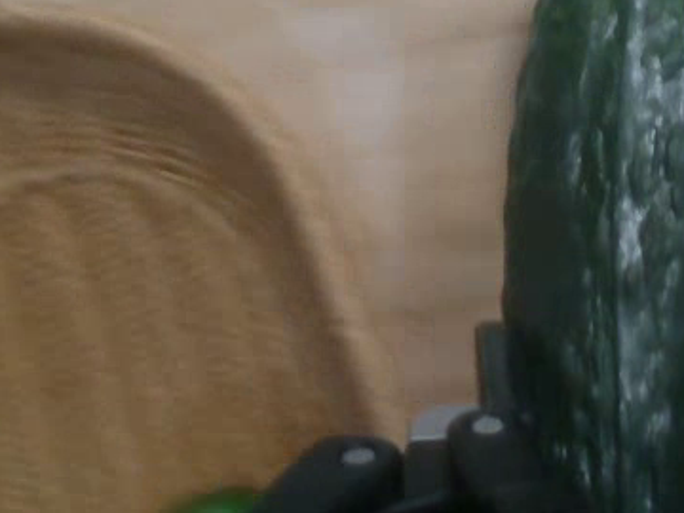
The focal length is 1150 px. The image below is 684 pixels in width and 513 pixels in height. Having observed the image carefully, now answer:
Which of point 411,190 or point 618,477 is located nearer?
point 618,477

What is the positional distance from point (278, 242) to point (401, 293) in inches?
1.83

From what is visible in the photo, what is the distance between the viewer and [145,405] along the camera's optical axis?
1.363 ft

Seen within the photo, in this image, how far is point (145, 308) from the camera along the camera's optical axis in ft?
1.371

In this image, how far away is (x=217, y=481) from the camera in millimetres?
407

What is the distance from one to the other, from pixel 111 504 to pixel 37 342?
6.4 cm

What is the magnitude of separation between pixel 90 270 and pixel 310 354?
0.291ft

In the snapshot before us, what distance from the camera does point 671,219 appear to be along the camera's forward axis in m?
0.169

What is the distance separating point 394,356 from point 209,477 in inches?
3.01

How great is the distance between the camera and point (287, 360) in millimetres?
404

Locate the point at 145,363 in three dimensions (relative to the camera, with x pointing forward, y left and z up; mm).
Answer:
(416, 69, -38)

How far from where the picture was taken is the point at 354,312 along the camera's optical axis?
0.327m

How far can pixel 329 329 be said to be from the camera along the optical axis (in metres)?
0.329

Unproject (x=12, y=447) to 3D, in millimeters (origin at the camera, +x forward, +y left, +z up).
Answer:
(428, 118, -68)

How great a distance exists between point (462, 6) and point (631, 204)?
9.82 inches

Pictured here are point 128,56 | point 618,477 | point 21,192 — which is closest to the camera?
point 618,477

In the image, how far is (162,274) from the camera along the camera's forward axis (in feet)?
1.370

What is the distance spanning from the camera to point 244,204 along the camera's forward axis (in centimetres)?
40.5

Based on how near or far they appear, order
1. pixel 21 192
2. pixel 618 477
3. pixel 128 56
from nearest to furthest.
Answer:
pixel 618 477, pixel 128 56, pixel 21 192

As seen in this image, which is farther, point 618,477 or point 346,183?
point 346,183

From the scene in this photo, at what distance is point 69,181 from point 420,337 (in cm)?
14.2

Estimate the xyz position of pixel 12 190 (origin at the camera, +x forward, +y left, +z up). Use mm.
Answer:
(434, 121, 25)
